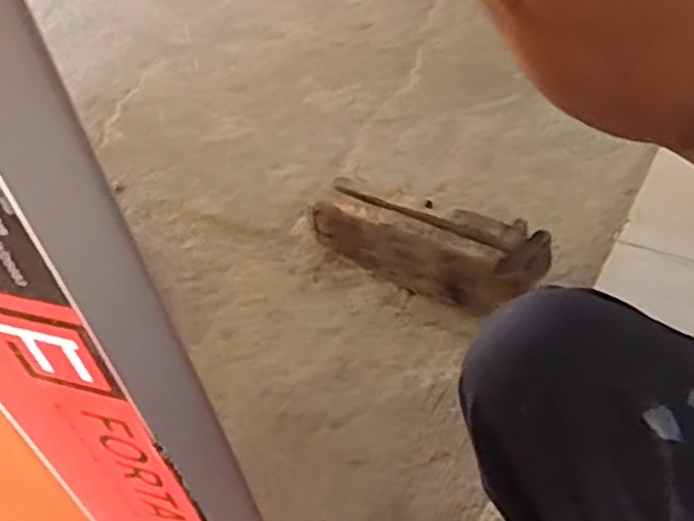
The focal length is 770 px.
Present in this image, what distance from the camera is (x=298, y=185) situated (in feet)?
4.18

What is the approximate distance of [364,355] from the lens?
38.55 inches

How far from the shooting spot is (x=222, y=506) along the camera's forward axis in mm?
355

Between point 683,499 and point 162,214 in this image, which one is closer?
point 683,499

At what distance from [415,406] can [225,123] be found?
72.5cm

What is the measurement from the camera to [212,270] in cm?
114.7

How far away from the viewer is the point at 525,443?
468 millimetres

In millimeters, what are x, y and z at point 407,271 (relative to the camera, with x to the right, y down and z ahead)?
(82, 15, 1050)

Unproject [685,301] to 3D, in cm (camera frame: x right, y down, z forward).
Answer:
(42.8, 5.2, 98.6)

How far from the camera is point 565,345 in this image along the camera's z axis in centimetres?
46.4

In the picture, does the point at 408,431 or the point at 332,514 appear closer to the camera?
the point at 332,514

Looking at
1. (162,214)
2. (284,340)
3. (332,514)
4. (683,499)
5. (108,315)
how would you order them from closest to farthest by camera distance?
(108,315) < (683,499) < (332,514) < (284,340) < (162,214)

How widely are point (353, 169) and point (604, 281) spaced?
45.8 cm

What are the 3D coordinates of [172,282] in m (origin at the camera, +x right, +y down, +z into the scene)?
(-0.257, 0.032, 1.128)

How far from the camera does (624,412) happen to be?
44.8 cm

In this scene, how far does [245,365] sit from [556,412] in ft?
1.86

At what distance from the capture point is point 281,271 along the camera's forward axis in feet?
3.71

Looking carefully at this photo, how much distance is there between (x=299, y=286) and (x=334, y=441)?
0.27 m

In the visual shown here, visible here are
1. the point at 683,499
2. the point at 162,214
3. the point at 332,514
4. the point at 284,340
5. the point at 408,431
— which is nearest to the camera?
the point at 683,499

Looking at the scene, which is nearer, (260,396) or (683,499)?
(683,499)

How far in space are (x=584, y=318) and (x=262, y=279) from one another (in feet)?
2.27

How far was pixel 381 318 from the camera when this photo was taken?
102.2 centimetres

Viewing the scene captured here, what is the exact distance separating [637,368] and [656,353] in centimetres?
2.2
